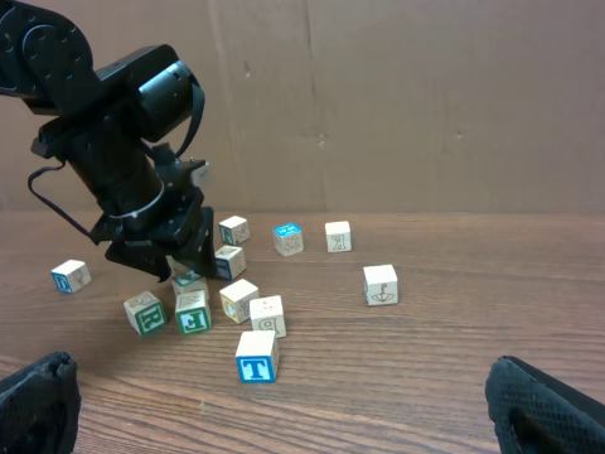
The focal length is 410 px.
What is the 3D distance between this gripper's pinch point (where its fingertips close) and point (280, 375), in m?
0.269

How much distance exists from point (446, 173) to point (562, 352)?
0.965 feet

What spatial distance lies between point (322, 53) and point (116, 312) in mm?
415

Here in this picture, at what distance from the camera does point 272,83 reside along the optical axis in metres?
0.585

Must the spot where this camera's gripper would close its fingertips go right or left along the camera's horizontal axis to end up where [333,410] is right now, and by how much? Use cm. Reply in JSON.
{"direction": "right", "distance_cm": 2.6}

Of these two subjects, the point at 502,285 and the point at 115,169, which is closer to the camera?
the point at 115,169

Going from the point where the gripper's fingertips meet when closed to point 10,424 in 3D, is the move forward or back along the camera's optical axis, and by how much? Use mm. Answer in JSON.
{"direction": "back", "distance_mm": 24}

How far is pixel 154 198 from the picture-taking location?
36.6 cm

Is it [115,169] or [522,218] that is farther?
[522,218]

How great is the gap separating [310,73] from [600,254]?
414mm

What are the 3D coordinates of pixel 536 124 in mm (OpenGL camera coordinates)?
(291, 128, -512)

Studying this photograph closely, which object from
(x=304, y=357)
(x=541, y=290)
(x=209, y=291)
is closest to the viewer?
(x=304, y=357)

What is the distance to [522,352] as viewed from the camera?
1.116 ft

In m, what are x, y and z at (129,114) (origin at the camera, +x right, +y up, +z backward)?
(-0.141, 0.092, -0.329)

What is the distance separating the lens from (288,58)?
0.563 m

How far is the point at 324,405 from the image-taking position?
1.032ft

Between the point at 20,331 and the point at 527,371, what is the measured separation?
0.516 meters

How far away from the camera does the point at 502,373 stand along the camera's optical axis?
3.55 inches

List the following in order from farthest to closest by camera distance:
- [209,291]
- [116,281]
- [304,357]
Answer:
[116,281] → [209,291] → [304,357]

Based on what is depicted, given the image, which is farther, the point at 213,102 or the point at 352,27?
the point at 213,102

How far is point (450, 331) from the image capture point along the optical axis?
14.68 inches

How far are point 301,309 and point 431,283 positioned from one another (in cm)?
14.3

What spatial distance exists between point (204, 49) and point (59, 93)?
360mm

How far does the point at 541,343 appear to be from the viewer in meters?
0.347

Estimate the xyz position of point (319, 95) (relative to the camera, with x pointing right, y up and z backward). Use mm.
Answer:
(23, 184, -573)

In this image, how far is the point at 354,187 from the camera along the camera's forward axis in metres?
0.618

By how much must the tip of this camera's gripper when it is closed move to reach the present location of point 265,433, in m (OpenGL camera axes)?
(-0.025, -0.116, -0.203)
